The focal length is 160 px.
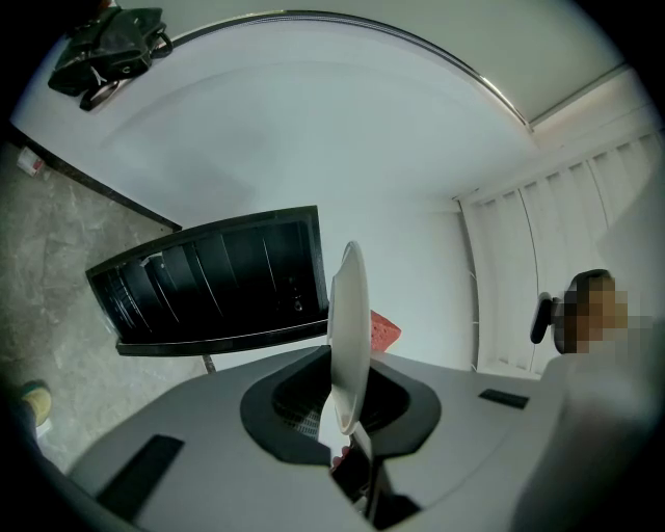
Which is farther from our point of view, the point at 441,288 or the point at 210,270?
the point at 441,288

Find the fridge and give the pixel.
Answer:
[217, 280]

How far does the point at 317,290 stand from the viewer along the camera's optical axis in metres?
0.489

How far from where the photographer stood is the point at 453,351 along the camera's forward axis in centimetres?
131.8

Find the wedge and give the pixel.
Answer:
(387, 330)

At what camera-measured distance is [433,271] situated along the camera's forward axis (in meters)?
1.340

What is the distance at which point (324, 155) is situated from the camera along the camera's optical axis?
65.8 cm

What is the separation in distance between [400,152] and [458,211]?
1.282m

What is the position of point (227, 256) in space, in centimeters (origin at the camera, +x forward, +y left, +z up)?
(58.8, 46.4, 3.8)

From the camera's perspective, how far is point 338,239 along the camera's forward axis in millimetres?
1180

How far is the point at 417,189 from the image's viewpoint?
1160mm

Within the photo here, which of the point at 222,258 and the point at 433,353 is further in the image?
the point at 433,353

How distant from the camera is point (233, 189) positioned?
2.379 feet

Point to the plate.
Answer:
(349, 322)

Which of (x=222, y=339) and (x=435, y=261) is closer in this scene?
(x=222, y=339)

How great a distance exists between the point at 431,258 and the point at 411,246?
9.91 inches

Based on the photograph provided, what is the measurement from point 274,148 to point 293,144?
0.080m

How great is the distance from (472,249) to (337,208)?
4.917ft

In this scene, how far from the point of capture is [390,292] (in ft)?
4.058

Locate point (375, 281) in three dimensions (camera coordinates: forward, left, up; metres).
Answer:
(1.222, -0.313, -0.127)
